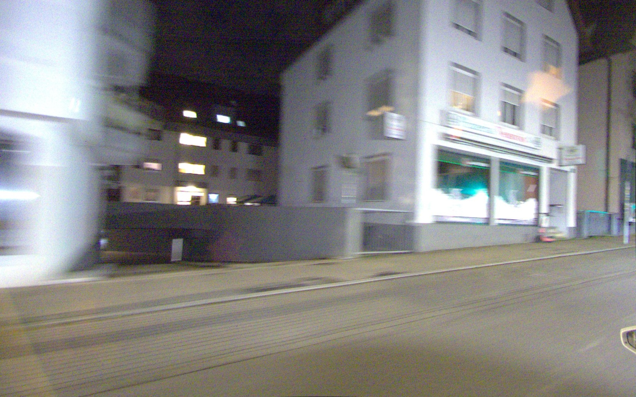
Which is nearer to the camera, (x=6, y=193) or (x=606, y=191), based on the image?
(x=6, y=193)

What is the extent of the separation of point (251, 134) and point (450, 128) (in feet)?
90.4

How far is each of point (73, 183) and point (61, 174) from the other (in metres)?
1.89

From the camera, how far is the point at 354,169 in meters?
13.7

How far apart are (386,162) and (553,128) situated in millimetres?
9262

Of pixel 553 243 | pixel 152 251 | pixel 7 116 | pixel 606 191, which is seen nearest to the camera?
pixel 7 116

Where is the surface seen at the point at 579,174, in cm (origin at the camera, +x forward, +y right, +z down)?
(2010, 1596, -154)

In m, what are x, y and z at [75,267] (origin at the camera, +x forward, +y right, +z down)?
(9.20, -6.91, 1.81)

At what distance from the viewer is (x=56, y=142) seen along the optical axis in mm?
6275

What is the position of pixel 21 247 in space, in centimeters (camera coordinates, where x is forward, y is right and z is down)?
(566, -519, 79)

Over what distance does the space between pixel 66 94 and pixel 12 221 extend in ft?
7.66

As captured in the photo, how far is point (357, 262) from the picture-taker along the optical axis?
27.6 ft

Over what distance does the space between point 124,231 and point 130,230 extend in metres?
0.49

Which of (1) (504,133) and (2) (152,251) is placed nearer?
(1) (504,133)

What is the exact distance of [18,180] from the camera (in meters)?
5.96

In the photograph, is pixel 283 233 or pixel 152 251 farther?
pixel 152 251

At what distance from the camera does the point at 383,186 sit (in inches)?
478

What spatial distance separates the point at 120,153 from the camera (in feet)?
32.5

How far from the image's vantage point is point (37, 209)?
5.79 metres

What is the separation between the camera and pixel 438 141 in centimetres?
1109

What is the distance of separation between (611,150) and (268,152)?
29.2 metres

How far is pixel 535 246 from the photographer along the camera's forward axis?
466 inches

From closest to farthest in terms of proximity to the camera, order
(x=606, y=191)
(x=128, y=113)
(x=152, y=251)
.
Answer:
(x=128, y=113) → (x=606, y=191) → (x=152, y=251)
